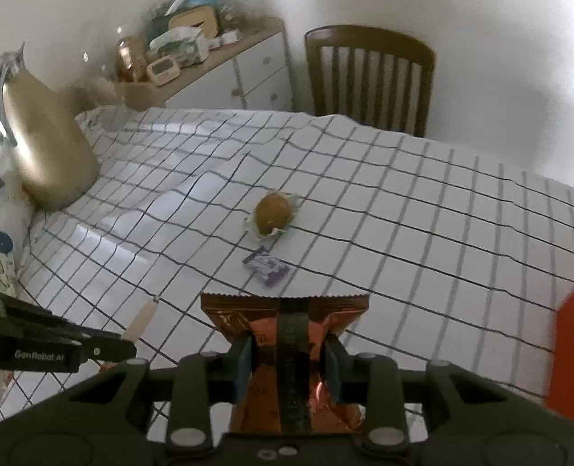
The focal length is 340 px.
* **distant one of the pastry at (271, 214), the copper-brown foil packet at (260, 315):** The pastry
* **nearer the camera, the sausage stick at (142, 319) or pixel (165, 169):** The sausage stick at (142, 319)
* **the cloth at (431, 225) z distance from camera:** 35 centimetres
* **distance between the cloth at (431, 225) and pixel (206, 90):** 68 centimetres
* **the purple packet at (267, 265) → the copper-brown foil packet at (260, 315) length:** 20 centimetres
